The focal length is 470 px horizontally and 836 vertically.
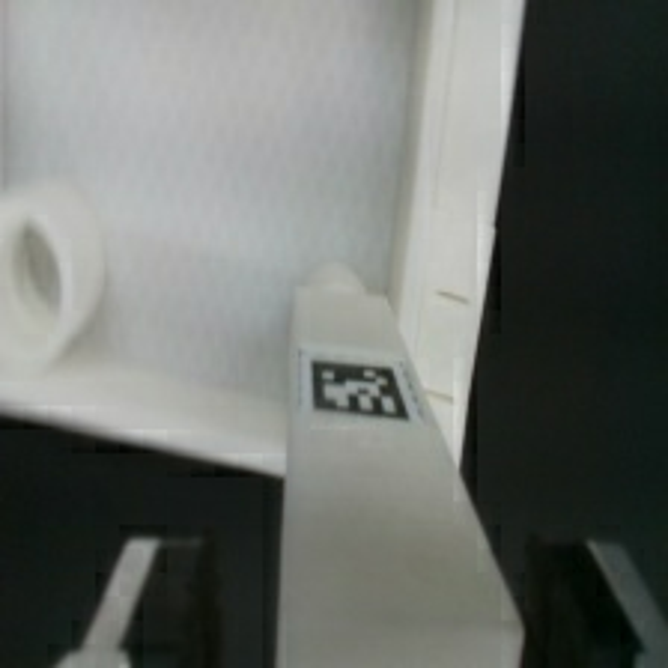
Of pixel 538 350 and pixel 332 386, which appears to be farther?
pixel 538 350

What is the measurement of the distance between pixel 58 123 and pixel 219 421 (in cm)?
8.2

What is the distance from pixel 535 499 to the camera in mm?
203

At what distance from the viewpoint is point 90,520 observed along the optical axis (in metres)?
0.191

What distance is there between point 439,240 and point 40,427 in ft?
0.515

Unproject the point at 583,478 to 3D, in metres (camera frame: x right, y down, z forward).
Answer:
(0.105, 0.036, 0.203)

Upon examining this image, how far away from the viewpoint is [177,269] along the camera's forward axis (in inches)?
6.98

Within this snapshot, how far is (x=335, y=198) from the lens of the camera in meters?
0.177

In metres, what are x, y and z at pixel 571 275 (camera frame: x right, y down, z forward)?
(0.093, -0.012, 0.190)

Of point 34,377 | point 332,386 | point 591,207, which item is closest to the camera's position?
point 332,386

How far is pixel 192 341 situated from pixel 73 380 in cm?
4.0

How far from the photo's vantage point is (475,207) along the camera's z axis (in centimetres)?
15.5

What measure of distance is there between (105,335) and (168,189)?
0.131 feet

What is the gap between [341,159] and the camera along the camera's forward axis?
17.6cm

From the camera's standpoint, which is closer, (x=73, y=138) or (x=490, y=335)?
(x=73, y=138)

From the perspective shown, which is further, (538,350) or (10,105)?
(538,350)

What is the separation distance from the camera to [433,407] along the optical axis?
16.5cm

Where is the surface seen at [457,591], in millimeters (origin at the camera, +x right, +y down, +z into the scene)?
(18, 22, 70)

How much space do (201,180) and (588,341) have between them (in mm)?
158

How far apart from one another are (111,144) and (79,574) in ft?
0.329

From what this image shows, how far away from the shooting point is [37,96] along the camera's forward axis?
16.5 cm

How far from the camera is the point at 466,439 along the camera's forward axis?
0.197 metres

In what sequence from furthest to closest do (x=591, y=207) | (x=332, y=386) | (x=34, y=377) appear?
(x=591, y=207), (x=34, y=377), (x=332, y=386)
